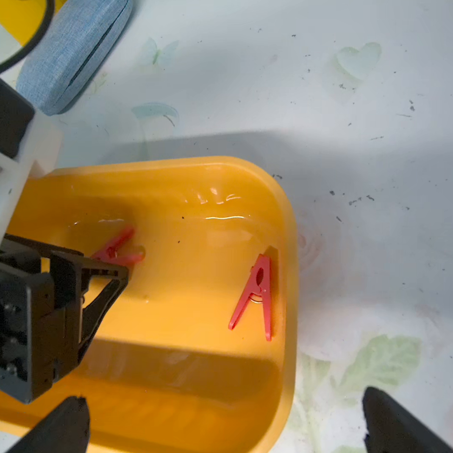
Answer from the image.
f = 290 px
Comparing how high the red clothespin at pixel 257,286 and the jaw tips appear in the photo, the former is higher.
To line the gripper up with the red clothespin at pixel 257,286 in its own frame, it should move 2.8 cm right and 3.2 cm down.
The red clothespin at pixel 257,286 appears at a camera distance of 20.7 cm.
